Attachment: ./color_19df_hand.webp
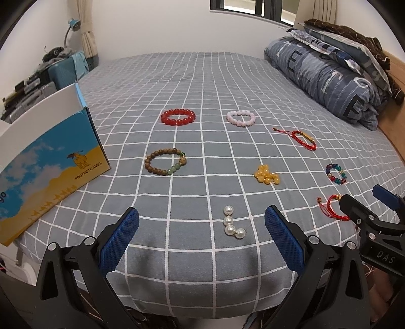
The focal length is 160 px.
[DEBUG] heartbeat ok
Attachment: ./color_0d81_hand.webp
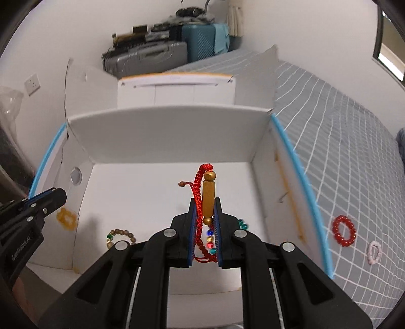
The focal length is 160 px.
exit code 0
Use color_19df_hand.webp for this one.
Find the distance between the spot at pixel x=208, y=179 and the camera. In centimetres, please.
approx. 22.5 centimeters
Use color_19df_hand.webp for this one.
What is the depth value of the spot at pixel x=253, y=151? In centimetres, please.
approx. 27.1 centimeters
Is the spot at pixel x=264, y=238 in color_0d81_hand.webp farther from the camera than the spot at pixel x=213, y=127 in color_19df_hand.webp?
no
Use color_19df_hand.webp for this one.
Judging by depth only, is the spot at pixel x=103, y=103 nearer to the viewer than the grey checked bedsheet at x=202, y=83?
yes
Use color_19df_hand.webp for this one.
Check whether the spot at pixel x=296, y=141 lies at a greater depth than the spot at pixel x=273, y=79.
no
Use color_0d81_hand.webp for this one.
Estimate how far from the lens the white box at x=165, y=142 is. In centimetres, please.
approx. 24.3 centimeters
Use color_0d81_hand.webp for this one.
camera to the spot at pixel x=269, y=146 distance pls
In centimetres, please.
approx. 21.6 centimeters
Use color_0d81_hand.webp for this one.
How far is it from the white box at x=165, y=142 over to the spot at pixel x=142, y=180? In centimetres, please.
approx. 8.0 centimeters
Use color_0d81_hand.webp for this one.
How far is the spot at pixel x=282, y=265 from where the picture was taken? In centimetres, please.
approx. 5.3 centimeters
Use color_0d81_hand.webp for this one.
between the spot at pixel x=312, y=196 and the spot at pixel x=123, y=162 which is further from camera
the spot at pixel x=123, y=162
